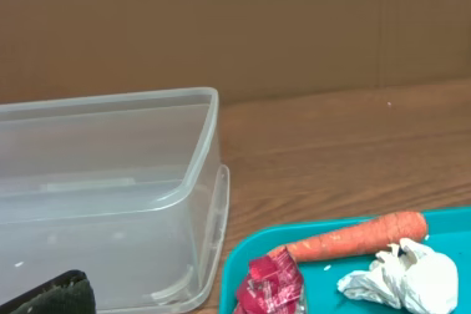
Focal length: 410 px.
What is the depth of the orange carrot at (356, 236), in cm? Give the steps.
Real size ≈ 2.3 cm
Edges: (353, 225), (361, 254)
Size in the image = √((361 - 353)² + (254 - 225)²) = 30 px
Distance from the camera = focal length × real size / size in the image = 410 × 2.3 / 30 = 31.4 cm
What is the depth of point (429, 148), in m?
0.461
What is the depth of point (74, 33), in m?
0.556
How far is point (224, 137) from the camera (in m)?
0.524
